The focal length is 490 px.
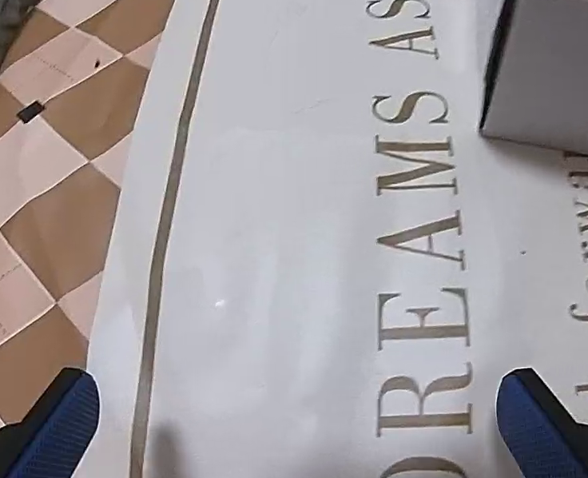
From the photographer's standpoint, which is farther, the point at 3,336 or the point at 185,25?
the point at 185,25

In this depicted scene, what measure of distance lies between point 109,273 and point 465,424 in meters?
0.127

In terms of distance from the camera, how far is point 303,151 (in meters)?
0.174

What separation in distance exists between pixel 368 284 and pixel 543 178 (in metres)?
0.074

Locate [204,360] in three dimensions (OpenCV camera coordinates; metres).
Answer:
(-0.028, 0.038, 0.148)

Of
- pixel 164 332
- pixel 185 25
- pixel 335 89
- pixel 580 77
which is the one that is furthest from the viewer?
pixel 185 25

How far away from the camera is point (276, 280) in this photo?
0.512 feet

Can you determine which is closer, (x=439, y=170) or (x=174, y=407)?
(x=174, y=407)

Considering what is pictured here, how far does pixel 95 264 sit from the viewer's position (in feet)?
0.549

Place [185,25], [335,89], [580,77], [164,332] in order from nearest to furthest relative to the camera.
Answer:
[580,77]
[164,332]
[335,89]
[185,25]

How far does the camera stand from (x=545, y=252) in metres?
0.147

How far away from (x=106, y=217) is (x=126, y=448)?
3.31 inches

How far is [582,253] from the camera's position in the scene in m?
0.144

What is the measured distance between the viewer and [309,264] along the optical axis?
15.7cm

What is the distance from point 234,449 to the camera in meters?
0.136

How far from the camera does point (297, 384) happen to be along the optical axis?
0.142 metres

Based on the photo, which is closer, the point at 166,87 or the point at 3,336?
the point at 3,336

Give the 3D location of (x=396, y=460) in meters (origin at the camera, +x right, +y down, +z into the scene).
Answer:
(0.029, 0.064, 0.129)

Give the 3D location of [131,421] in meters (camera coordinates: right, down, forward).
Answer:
(-0.052, 0.058, 0.143)

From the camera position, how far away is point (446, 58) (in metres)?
0.184

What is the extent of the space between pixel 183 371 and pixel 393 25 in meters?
0.162

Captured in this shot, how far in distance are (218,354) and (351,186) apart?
0.233ft
